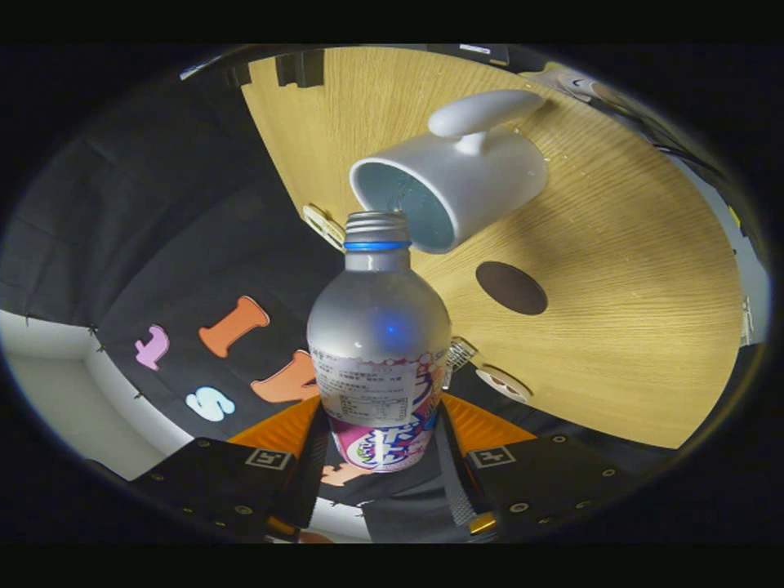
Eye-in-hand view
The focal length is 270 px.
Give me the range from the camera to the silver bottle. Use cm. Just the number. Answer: 9.1
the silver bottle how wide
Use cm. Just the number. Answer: 5.6
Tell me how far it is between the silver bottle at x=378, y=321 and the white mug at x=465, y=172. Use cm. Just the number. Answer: 7.3
